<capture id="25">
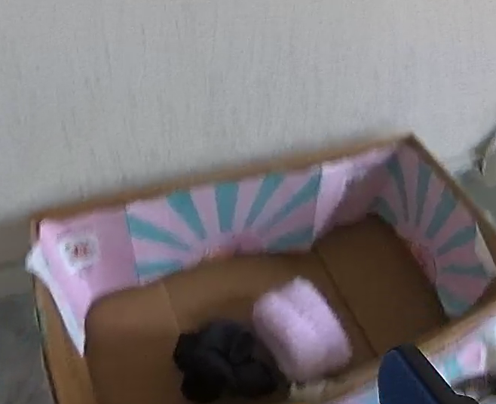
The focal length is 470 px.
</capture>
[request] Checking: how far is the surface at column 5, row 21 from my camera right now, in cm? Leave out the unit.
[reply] 19.9
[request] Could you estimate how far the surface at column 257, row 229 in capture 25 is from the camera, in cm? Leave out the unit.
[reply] 37.6
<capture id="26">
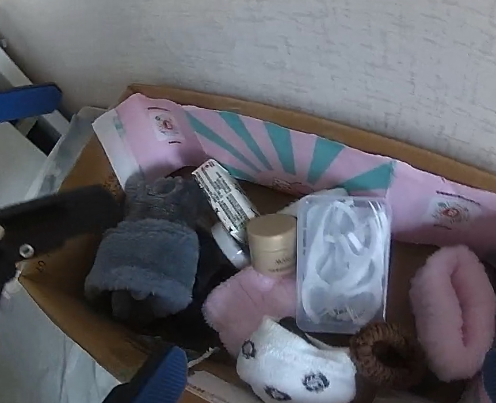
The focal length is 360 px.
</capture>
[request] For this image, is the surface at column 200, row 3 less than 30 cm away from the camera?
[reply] Yes.
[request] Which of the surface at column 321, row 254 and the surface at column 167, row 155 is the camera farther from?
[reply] surface at column 167, row 155
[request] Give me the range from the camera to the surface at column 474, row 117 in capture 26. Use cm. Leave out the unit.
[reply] 14.5
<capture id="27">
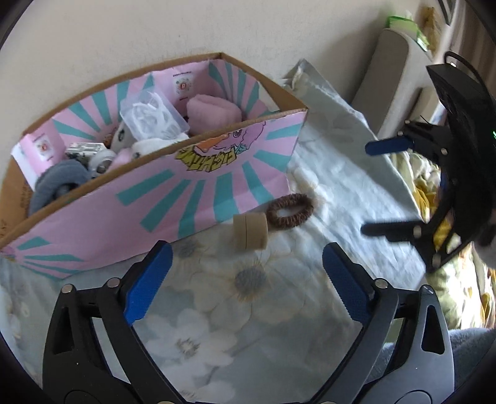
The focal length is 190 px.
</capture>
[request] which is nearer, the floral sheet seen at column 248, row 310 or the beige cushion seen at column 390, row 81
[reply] floral sheet
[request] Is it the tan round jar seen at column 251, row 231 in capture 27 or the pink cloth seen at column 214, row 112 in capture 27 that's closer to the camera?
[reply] tan round jar
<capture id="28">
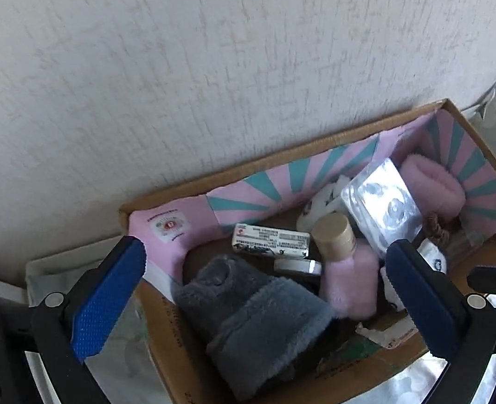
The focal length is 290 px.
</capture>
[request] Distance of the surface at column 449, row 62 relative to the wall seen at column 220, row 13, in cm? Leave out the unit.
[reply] 22.5
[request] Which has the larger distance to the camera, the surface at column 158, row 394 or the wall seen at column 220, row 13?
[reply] surface at column 158, row 394
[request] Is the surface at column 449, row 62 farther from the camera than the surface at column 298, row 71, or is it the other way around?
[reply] surface at column 449, row 62
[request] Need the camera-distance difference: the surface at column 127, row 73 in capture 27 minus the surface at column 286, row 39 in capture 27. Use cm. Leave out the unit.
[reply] -7.6
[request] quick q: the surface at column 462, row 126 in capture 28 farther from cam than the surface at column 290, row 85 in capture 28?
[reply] Yes.
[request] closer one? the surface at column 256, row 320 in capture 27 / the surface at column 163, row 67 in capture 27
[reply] surface at column 256, row 320 in capture 27
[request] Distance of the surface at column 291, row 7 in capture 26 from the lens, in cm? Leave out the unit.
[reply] 15.8
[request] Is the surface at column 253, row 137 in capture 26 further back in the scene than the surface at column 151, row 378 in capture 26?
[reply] Yes.
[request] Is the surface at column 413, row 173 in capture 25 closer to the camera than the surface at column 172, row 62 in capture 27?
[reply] No.
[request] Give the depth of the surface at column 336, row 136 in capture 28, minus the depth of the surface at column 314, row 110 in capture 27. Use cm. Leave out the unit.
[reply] -10.6
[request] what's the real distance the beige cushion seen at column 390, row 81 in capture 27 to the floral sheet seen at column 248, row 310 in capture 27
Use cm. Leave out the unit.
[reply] 55.5
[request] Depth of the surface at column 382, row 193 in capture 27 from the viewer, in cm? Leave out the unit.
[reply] 23.0
